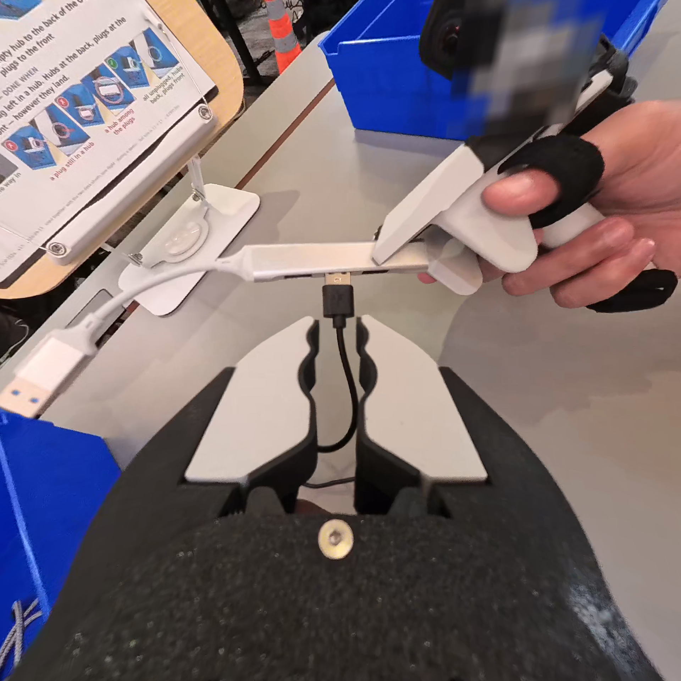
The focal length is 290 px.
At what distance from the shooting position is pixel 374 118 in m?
0.38

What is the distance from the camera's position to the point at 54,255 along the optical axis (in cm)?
25.5

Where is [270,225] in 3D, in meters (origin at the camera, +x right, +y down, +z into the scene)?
(-0.095, -0.157, 0.391)

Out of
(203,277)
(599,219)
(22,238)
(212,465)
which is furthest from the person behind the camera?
(203,277)

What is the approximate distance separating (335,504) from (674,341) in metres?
0.26

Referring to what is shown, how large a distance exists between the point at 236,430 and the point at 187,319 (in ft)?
1.12

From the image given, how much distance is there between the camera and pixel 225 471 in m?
0.06

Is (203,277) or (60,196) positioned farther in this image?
(203,277)

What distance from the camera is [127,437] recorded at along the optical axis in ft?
1.03

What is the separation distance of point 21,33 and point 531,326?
0.47m

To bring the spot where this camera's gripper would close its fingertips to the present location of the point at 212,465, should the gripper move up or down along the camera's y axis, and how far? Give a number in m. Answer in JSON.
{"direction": "down", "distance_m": 0.038}

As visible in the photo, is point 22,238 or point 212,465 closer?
point 212,465

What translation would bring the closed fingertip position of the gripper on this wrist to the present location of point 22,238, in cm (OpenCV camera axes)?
(-28.4, -8.2, 11.3)

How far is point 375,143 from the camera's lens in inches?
15.41

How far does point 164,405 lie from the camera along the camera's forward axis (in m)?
0.32

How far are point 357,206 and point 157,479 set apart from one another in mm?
354

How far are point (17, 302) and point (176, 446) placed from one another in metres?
2.58

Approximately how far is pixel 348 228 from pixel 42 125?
0.945 ft

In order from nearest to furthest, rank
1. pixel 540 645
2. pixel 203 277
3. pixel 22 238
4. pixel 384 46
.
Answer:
1. pixel 540 645
2. pixel 22 238
3. pixel 384 46
4. pixel 203 277

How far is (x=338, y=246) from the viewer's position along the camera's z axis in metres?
0.13

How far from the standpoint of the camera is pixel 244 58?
2263 millimetres

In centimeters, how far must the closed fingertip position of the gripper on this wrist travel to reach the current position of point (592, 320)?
20.4

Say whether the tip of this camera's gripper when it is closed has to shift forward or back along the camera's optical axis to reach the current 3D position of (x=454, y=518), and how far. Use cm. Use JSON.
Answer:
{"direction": "back", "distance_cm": 8.8}

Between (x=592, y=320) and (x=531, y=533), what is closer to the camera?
(x=531, y=533)

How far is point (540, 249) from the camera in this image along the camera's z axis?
0.16 metres

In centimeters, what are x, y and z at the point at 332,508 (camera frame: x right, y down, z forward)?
(-0.6, 12.8, 21.9)

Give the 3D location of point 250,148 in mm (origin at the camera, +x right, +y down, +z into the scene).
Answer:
(-157, -335, 498)
